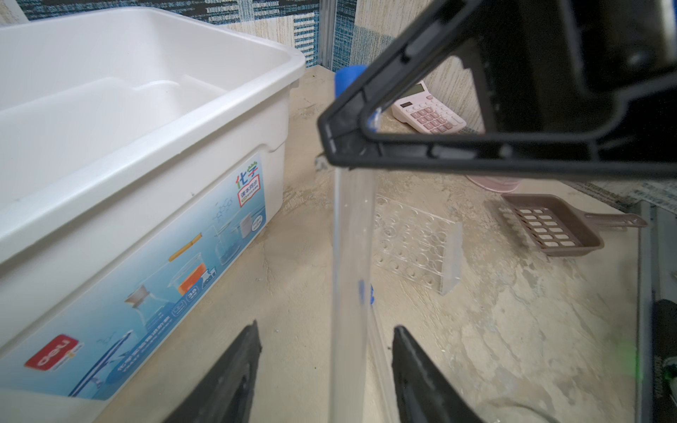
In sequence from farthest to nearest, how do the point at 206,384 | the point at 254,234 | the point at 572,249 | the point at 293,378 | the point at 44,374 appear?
the point at 572,249 → the point at 254,234 → the point at 293,378 → the point at 44,374 → the point at 206,384

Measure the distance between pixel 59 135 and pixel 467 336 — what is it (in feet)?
1.470

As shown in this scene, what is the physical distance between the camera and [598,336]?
242mm

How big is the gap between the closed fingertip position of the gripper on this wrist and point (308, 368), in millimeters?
139

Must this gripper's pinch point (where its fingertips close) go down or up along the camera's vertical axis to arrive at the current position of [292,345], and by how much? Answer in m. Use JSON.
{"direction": "down", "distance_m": 0.070}

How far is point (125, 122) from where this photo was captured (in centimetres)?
28.2

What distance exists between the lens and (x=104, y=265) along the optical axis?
0.123 metres

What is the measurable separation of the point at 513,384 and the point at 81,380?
32.5 centimetres

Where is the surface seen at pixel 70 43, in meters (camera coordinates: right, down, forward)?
(-0.244, -0.144, 0.226)

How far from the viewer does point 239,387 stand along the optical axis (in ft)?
0.225

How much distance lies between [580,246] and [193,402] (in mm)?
446

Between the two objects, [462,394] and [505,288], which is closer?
[462,394]

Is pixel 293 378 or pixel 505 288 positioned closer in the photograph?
pixel 293 378

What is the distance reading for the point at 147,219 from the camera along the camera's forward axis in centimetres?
13.4

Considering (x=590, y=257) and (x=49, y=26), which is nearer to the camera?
(x=49, y=26)

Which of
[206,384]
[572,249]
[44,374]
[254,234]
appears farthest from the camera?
[572,249]

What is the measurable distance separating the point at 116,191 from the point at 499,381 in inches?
12.17

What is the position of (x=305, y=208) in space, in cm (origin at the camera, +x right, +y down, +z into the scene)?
(-2.7, 0.6, 32.2)

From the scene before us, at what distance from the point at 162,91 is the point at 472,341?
443 mm

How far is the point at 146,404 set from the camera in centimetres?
18.2

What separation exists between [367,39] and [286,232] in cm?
54.8

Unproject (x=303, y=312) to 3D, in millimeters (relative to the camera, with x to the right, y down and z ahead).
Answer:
(-22, 100, 235)

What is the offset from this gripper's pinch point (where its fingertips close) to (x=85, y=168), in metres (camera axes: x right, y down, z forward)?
(-0.098, -0.065, 0.004)

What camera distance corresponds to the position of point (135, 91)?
0.282 metres

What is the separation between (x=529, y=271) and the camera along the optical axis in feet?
0.938

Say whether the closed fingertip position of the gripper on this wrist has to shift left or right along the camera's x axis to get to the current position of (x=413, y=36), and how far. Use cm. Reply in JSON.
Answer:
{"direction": "right", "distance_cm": 2.4}

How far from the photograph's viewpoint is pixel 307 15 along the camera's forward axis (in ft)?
2.010
